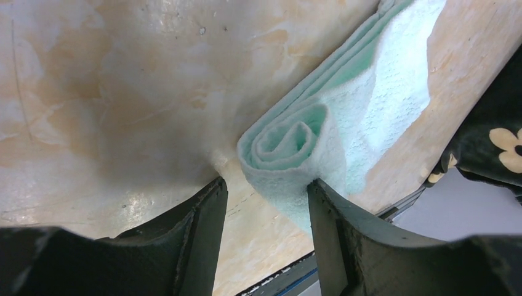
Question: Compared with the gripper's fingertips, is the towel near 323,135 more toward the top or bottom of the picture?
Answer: The towel near 323,135 is nearer the top of the picture than the gripper's fingertips.

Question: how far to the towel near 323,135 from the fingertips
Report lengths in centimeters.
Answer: I'd put it at 4.4 centimetres.

